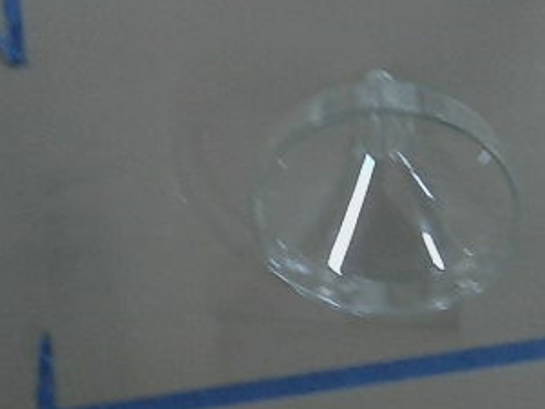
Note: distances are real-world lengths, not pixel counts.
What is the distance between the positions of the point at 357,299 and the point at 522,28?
16.2 cm

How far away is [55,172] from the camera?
421mm

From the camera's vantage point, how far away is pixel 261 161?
41.4 cm

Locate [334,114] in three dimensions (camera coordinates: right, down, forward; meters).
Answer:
(0.030, -0.044, 0.419)

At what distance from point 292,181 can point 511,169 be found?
0.106 metres

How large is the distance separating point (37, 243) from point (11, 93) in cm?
8.0

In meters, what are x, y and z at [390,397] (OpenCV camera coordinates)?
(0.053, 0.088, 0.375)

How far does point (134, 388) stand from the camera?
1.264 feet

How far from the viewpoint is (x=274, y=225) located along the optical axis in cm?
40.4

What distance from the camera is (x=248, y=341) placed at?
1.272ft

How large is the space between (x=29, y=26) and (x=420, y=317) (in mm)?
247

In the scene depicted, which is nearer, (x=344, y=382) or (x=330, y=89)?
(x=344, y=382)

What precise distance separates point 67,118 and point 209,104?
0.231 feet

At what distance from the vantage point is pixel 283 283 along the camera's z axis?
1.295 ft

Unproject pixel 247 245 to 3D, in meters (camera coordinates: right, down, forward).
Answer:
(-0.012, 0.020, 0.402)

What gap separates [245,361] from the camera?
1.263 feet

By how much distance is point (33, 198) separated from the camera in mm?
417

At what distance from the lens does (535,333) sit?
1.241 ft

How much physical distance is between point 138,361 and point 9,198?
0.340ft

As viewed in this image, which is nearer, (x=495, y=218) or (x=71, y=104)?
(x=495, y=218)

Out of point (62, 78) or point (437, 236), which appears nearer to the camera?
point (437, 236)
